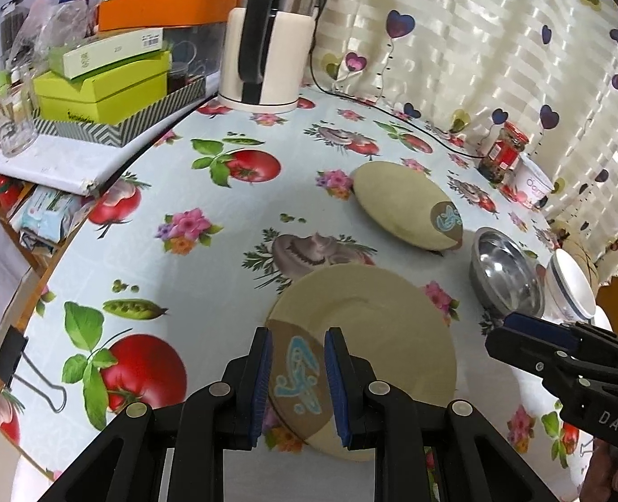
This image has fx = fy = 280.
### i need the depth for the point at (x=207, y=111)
38.1 centimeters.

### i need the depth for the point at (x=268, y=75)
35.8 centimeters.

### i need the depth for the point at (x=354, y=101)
55.2 centimeters.

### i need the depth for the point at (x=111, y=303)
17.3 centimeters.

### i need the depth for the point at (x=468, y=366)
21.1 centimeters.

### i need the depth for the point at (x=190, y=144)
31.3 centimeters.

